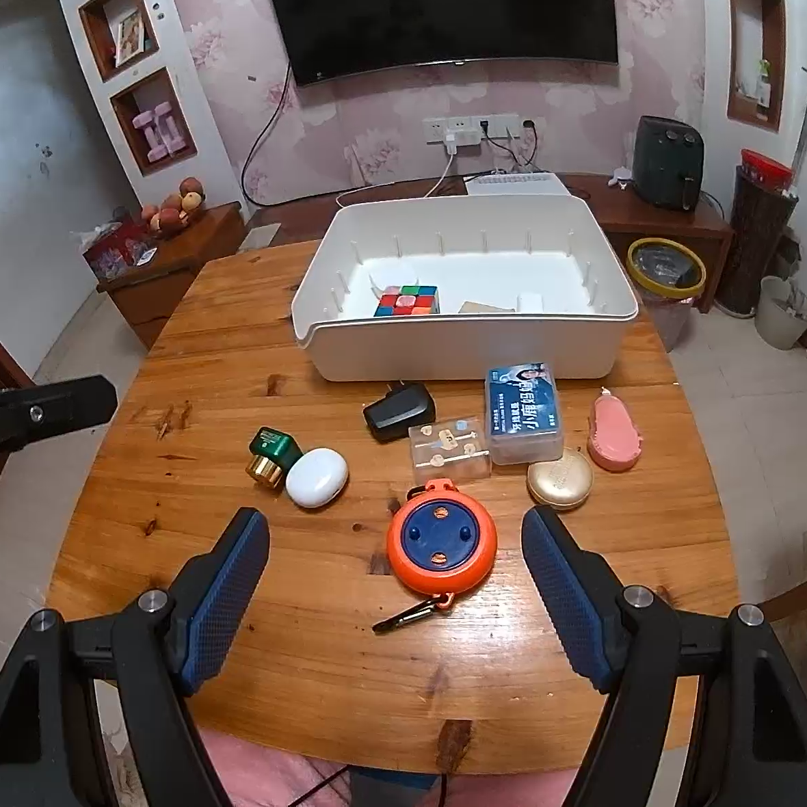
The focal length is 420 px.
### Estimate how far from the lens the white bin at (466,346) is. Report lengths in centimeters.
Maybe 35.1 cm.

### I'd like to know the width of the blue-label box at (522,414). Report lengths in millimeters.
Maybe 57 mm.

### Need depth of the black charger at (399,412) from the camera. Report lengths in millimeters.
Somewhere near 357 mm.

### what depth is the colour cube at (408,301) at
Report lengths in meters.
Roughly 0.396 m.

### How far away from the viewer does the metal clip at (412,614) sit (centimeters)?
Roughly 26.0 cm from the viewpoint.

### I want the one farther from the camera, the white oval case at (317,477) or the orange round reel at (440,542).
The white oval case, by depth.

